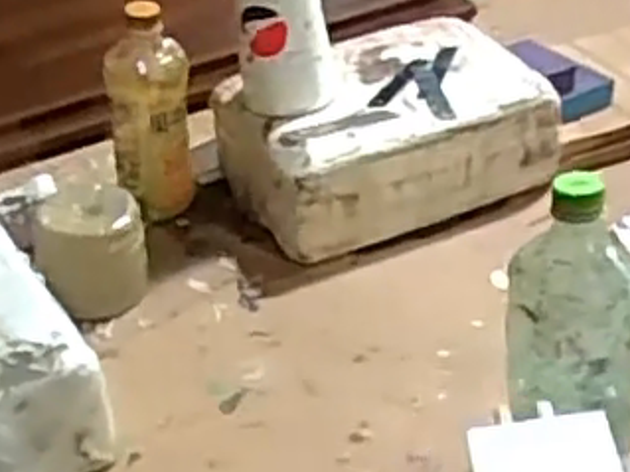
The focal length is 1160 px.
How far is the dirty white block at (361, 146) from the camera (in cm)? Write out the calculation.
Edge pixels: (230, 185), (550, 82)
True size ≈ 30.7 cm
Size in pixels = sqrt((550 - 230)^2 + (185 - 82)^2) = 336 px
Depth = focal length * true size / size in pixels = 1160 * 30.7 / 336 = 106.0 cm
